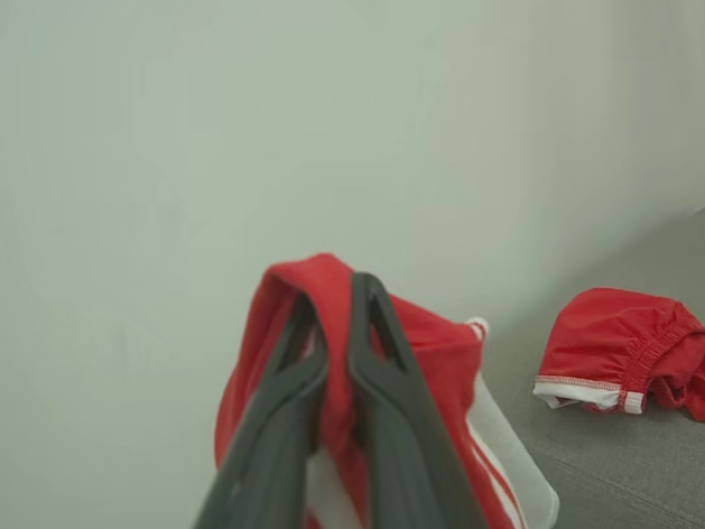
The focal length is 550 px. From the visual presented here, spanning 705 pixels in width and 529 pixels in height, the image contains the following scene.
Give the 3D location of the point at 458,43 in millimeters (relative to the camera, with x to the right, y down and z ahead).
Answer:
(156, -321, 789)

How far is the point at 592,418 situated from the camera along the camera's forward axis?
1.745ft

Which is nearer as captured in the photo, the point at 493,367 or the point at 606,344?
the point at 606,344

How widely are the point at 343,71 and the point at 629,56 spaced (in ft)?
2.353

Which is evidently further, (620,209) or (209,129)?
(620,209)

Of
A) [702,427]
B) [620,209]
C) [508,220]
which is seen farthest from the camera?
[620,209]

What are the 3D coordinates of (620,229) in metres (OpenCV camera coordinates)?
(0.567, -0.074, 1.149)

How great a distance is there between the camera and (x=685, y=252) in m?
0.868

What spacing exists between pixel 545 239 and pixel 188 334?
0.674 meters

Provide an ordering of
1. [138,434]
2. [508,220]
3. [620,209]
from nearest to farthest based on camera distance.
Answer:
1. [138,434]
2. [508,220]
3. [620,209]

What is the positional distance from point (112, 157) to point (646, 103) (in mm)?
1088

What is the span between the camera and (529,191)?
94.2 centimetres

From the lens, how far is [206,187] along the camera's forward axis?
58.7 centimetres

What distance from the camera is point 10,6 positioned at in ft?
1.479

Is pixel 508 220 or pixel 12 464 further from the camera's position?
pixel 508 220

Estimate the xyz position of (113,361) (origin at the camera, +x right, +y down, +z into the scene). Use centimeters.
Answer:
(-24.6, 10.1, 54.7)

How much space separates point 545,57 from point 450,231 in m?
0.355

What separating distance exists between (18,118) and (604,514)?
632 mm

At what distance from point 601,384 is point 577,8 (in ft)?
2.428

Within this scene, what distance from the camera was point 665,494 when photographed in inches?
17.83

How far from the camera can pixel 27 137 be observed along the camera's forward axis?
0.476 metres

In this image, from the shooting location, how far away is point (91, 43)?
1.628 ft

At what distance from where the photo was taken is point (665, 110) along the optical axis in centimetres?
120.9
